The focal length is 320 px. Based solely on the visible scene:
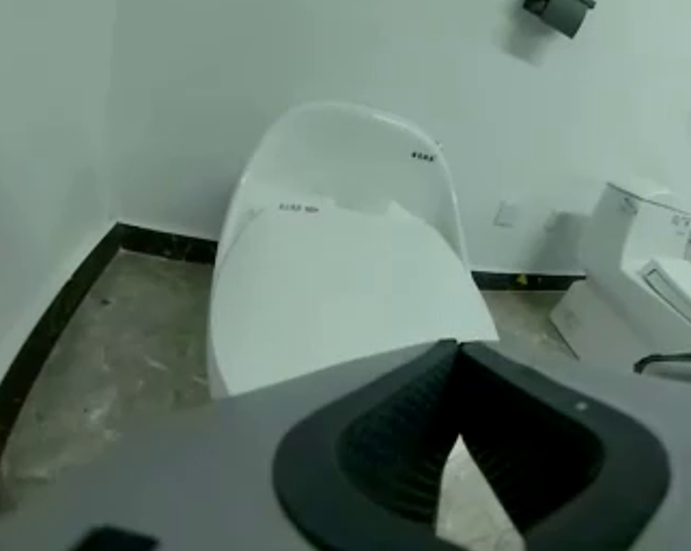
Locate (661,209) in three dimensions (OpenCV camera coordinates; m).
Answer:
(1.009, -0.159, 0.713)

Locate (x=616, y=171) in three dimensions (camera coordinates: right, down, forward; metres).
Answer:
(1.061, -0.376, 0.939)

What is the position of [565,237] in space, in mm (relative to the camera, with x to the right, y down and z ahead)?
(887, -120, 1128)

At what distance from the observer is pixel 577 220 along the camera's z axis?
1.076 metres

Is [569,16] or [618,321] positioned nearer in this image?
[569,16]

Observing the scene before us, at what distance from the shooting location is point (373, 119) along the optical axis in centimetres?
56.7

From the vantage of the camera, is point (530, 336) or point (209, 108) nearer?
point (209, 108)

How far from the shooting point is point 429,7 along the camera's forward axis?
0.628m

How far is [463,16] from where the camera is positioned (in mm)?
635

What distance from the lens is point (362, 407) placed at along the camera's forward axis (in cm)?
7.6

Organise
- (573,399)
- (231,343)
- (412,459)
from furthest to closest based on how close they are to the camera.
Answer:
(231,343) → (412,459) → (573,399)

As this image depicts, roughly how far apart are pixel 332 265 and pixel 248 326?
0.472 ft

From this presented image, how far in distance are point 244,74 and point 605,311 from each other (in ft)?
4.369

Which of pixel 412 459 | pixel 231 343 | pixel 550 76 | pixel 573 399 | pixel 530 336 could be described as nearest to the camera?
pixel 573 399

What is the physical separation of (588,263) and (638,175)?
556mm

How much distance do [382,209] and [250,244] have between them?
0.268m

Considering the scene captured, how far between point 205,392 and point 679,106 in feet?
6.298

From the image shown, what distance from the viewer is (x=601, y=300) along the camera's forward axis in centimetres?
91.3

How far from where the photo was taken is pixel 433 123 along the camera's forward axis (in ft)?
2.715

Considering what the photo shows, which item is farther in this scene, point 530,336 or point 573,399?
point 530,336

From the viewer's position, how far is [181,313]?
91.4 cm

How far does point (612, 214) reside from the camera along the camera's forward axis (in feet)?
2.610

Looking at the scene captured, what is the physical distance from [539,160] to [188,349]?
1170 mm
